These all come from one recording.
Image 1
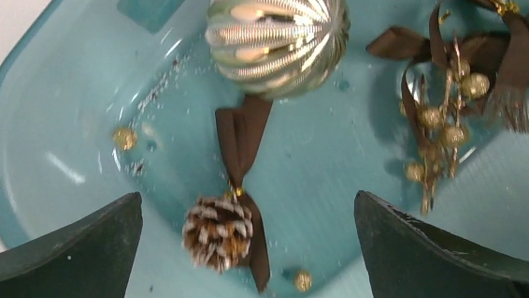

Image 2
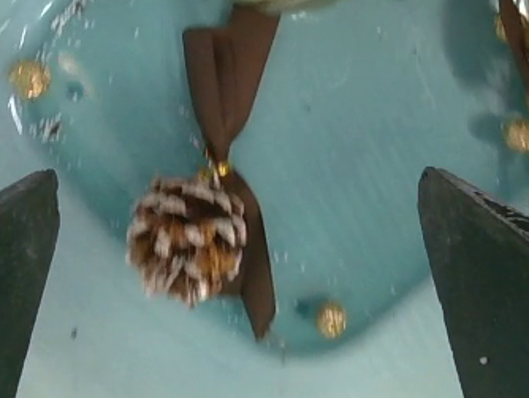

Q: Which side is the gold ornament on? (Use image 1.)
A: left
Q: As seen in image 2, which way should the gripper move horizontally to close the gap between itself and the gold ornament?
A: left
